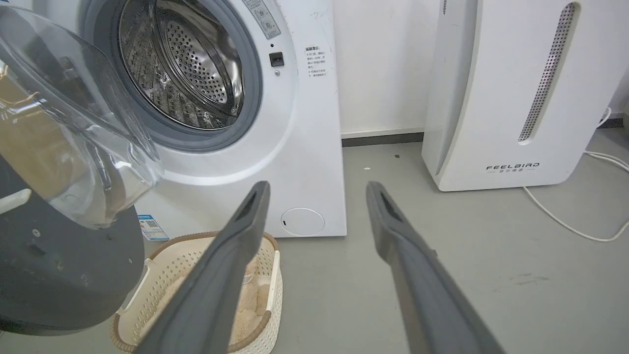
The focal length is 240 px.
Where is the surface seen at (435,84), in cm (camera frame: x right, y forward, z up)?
(35.9, 70.3, 26.1)

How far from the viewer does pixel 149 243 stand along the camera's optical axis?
2.416ft

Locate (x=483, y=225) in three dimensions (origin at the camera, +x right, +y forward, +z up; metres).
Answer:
(0.467, 0.652, -0.142)

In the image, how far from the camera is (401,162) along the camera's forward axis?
3.072 ft

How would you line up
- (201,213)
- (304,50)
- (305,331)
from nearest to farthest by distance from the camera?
(304,50), (305,331), (201,213)

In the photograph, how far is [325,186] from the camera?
1.801 ft

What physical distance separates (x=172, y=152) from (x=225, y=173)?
0.126 meters

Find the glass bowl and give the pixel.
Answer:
[73, 123]

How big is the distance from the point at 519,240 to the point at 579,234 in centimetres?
15.0

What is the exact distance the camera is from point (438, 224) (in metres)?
0.677

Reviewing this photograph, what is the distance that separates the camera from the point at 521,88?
1.743 ft

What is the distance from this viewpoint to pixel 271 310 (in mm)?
400

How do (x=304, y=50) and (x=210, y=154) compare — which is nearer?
(x=304, y=50)

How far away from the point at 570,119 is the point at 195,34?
1.053 metres

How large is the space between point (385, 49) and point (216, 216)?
76.2 centimetres

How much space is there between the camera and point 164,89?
74.4 cm

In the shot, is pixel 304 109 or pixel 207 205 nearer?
pixel 304 109

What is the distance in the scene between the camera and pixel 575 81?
508 mm
